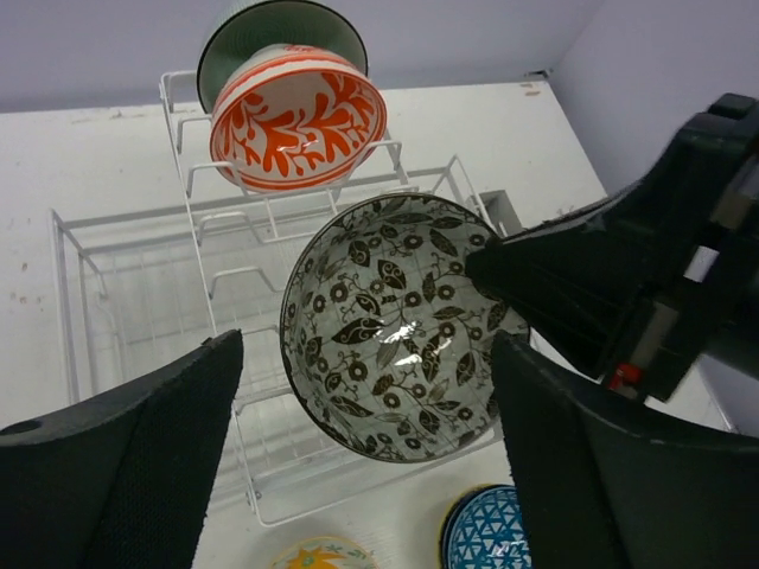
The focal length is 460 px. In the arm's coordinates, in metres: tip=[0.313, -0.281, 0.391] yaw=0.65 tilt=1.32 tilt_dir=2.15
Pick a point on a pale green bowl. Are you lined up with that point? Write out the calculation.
Pale green bowl: pixel (252, 24)
Going straight down, the gripper lands at: (331, 407)
Gap right in the image: about -0.060 m
Gap up in the image: about 0.209 m
Image right, in the arm's axes = (cos(yaw), sin(yaw)) = (cos(0.65), sin(0.65)) = (0.796, 0.605)
Image up, in the arm's axes = (-sin(yaw), cos(yaw)) = (-0.605, 0.796)
Move = gap right * image right + gap up * image up = -0.060 * (0.796, 0.605) + 0.209 * (-0.605, 0.796) = (-0.174, 0.130) m
New position = tip + move = (0.313, -0.281) + (-0.174, 0.130) = (0.139, -0.151) m
Distance to move = sqrt((-0.174)^2 + 0.130^2) = 0.217 m
Lined up (within 0.02 m)? 0.217 >= 0.02, so no
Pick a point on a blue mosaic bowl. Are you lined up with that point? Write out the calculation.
Blue mosaic bowl: pixel (486, 539)
Going straight down, the gripper lands at: (331, 407)
Gap right in the image: about 0.183 m
Gap up in the image: about -0.061 m
Image right, in the arm's axes = (cos(yaw), sin(yaw)) = (cos(0.65), sin(0.65)) = (0.796, 0.605)
Image up, in the arm's axes = (-sin(yaw), cos(yaw)) = (-0.605, 0.796)
Move = gap right * image right + gap up * image up = 0.183 * (0.796, 0.605) + (-0.061) * (-0.605, 0.796) = (0.183, 0.062) m
New position = tip + move = (0.313, -0.281) + (0.183, 0.062) = (0.496, -0.219) m
Distance to move = sqrt(0.183^2 + 0.062^2) = 0.193 m
Lined up (within 0.02 m)? 0.193 >= 0.02, so no
